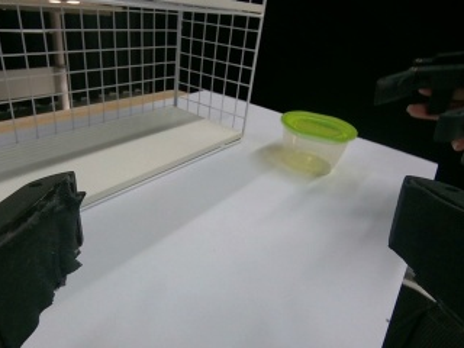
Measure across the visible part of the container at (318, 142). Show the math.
True size ≈ 8.3 cm
Edge pixels: (283, 139), (344, 152)
Apparent size = √((344 − 283)² + (152 − 139)²) = 62 px
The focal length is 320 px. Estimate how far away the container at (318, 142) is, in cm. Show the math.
Distance = focal length × true size ÷ apparent size = 320 × 8.3 ÷ 62 = 42.8 cm
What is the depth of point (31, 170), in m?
0.339
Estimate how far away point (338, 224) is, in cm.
34.1
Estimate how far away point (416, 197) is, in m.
0.081
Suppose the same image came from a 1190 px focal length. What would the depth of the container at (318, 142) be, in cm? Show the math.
Distance = focal length × true size ÷ apparent size = 1190 × 8.3 ÷ 62 = 159.3 cm
